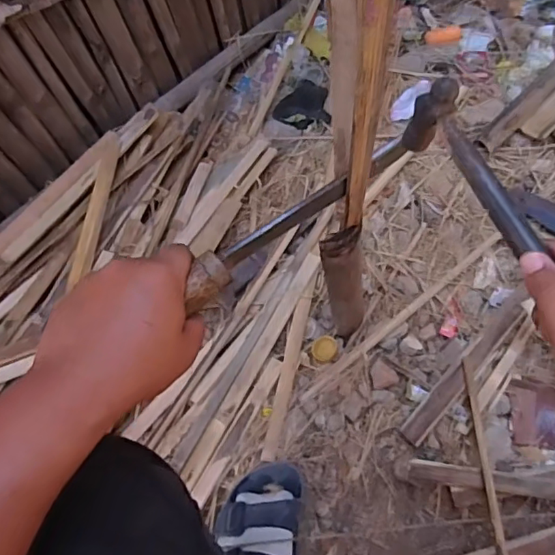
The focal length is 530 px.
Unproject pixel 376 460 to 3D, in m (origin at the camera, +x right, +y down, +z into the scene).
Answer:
(0.139, 0.250, 0.757)

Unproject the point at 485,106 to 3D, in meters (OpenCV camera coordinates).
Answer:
(0.416, -0.342, 0.994)

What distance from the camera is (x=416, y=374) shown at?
0.80m

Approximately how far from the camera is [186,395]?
32.40 inches

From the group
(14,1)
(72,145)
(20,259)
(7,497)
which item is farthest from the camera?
(72,145)

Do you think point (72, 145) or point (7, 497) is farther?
point (72, 145)

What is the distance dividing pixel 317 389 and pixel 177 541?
1.347 feet

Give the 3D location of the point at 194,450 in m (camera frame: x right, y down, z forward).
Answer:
(-0.113, 0.239, 0.798)

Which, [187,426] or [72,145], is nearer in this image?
[187,426]

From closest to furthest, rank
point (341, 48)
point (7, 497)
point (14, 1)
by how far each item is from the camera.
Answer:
point (7, 497), point (341, 48), point (14, 1)

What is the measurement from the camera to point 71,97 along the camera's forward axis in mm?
925

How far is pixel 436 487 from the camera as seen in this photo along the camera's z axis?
73.6 centimetres

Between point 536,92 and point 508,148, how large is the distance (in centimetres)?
13.7

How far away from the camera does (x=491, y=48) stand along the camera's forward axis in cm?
107.4

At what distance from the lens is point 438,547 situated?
726 mm

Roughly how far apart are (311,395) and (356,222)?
1.273 feet

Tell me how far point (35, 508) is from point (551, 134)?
97.1 centimetres

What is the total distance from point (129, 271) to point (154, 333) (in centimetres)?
4.3

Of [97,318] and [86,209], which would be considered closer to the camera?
[97,318]

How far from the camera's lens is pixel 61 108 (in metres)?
0.92

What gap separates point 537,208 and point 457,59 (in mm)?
403

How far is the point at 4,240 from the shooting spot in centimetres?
88.7

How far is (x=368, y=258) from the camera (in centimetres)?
87.7
